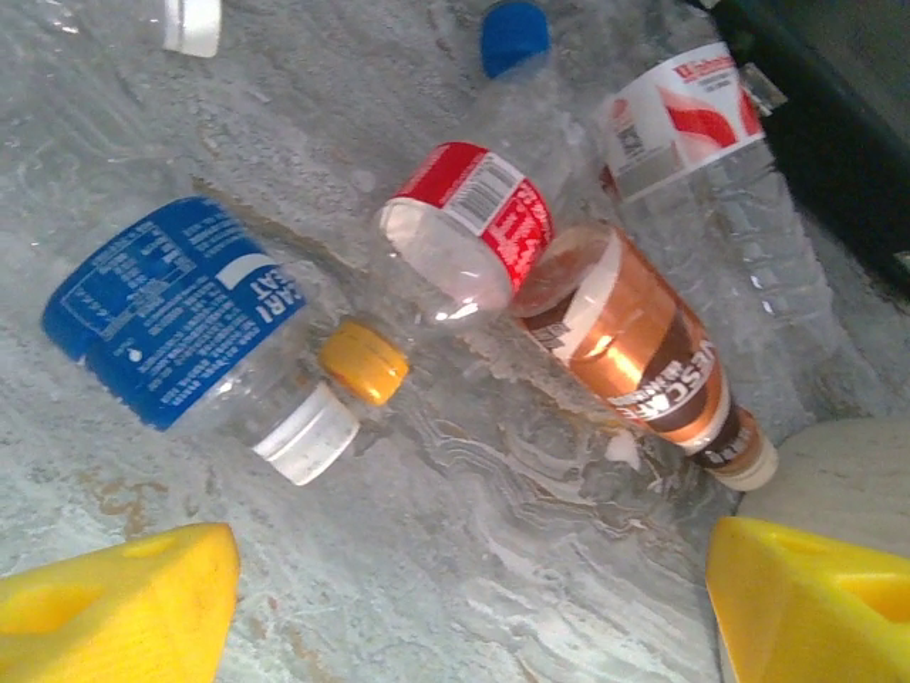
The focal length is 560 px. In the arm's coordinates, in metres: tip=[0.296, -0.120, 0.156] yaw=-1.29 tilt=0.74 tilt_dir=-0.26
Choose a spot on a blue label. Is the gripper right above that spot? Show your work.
Blue label: at (181, 295)
Going straight down, the gripper lands at: (316, 487)
Gap right in the image ≈ -0.050 m
Gap up in the image ≈ 0.057 m
Image right, in the arm's axes = (cos(yaw), sin(yaw)) = (cos(-1.29), sin(-1.29)) = (0.277, -0.961)
Image up, in the arm's axes = (-sin(yaw), cos(yaw)) = (0.961, 0.277)
Move = gap right · image right + gap up · image up = -0.050 · (0.277, -0.961) + 0.057 · (0.961, 0.277) = (0.041, 0.064) m
Goal = tip + move = (0.296, -0.120) + (0.041, 0.064) = (0.337, -0.056) m
Length of the move = √(0.041² + 0.064²) = 0.076 m
Lined up (within 0.02 m)? 0.076 ≥ 0.02, so no
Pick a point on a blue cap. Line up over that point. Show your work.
Blue cap: at (516, 29)
Going straight down, the gripper lands at: (316, 487)
Gap right in the image ≈ 0.068 m
Gap up in the image ≈ 0.191 m
Image right, in the arm's axes = (cos(yaw), sin(yaw)) = (cos(-1.29), sin(-1.29)) = (0.277, -0.961)
Image up, in the arm's axes = (-sin(yaw), cos(yaw)) = (0.961, 0.277)
Move = gap right · image right + gap up · image up = 0.068 · (0.277, -0.961) + 0.191 · (0.961, 0.277) = (0.202, -0.012) m
Goal = tip + move = (0.296, -0.120) + (0.202, -0.012) = (0.498, -0.132) m
Length of the move = √(0.202² + (-0.012)²) = 0.202 m
Lined up before the move (within 0.02 m)? 0.202 ≥ 0.02, so no
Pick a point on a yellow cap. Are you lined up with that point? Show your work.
Yellow cap: at (356, 356)
Going straight down, the gripper lands at: (316, 487)
Gap right in the image ≈ 0.004 m
Gap up in the image ≈ 0.047 m
Image right, in the arm's axes = (cos(yaw), sin(yaw)) = (cos(-1.29), sin(-1.29)) = (0.277, -0.961)
Image up, in the arm's axes = (-sin(yaw), cos(yaw)) = (0.961, 0.277)
Move = gap right · image right + gap up · image up = 0.004 · (0.277, -0.961) + 0.047 · (0.961, 0.277) = (0.046, 0.009) m
Goal = tip + move = (0.296, -0.120) + (0.046, 0.009) = (0.342, -0.111) m
Length of the move = √(0.046² + 0.009²) = 0.047 m
Lined up (within 0.02 m)? 0.047 ≥ 0.02, so no
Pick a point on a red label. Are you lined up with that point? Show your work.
Red label: at (462, 178)
Going straight down, the gripper lands at: (316, 487)
Gap right in the image ≈ 0.036 m
Gap up in the image ≈ 0.109 m
Image right, in the arm's axes = (cos(yaw), sin(yaw)) = (cos(-1.29), sin(-1.29)) = (0.277, -0.961)
Image up, in the arm's axes = (-sin(yaw), cos(yaw)) = (0.961, 0.277)
Move = gap right · image right + gap up · image up = 0.036 · (0.277, -0.961) + 0.109 · (0.961, 0.277) = (0.115, -0.004) m
Goal = tip + move = (0.296, -0.120) + (0.115, -0.004) = (0.411, -0.124) m
Length of the move = √(0.115² + (-0.004)²) = 0.115 m
Lined up (within 0.02 m)? 0.115 ≥ 0.02, so no
